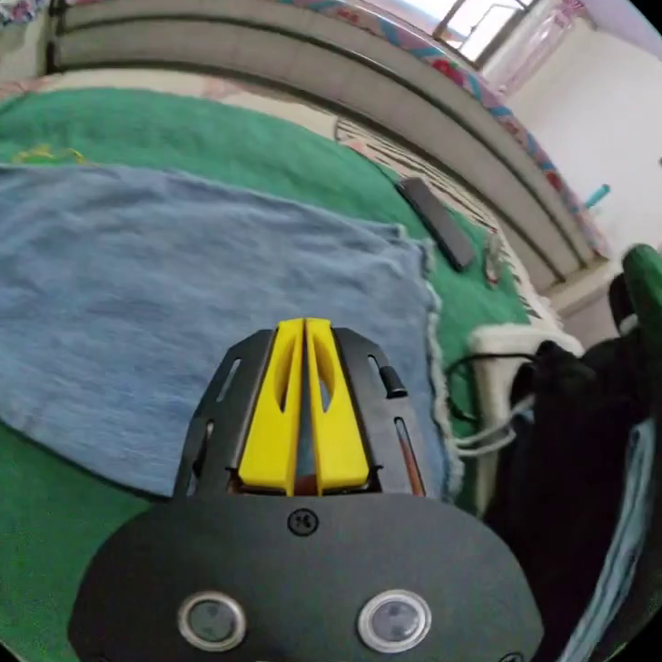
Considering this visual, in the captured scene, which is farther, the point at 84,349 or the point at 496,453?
the point at 496,453

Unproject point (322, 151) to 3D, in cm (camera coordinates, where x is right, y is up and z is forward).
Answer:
(-0.9, 30.7, 37.2)

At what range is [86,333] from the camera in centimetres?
13.0

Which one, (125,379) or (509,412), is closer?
(125,379)

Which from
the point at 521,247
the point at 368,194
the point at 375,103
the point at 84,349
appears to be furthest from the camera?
the point at 521,247

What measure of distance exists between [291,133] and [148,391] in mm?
448

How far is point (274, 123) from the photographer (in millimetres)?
356

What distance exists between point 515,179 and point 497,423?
1.57 m

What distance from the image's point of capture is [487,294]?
42.8 cm

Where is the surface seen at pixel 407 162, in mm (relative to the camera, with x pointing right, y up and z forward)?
(213, 451, 584)

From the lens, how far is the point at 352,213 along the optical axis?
0.34m

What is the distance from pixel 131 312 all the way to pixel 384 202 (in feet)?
1.27

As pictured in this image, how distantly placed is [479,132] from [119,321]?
5.110 ft

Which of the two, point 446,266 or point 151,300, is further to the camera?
point 446,266

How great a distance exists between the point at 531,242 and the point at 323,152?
1868 millimetres

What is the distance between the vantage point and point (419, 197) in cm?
43.1

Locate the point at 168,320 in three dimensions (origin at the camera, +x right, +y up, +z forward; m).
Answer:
(-0.119, 0.008, 0.164)

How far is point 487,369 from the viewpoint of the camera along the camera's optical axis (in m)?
0.29

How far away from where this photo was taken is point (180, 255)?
7.31 inches

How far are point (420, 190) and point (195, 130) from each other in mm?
420

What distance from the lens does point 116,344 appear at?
0.14m

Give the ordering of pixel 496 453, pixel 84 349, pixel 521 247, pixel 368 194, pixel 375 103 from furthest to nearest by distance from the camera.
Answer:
pixel 521 247 → pixel 375 103 → pixel 368 194 → pixel 496 453 → pixel 84 349

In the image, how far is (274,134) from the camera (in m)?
0.34
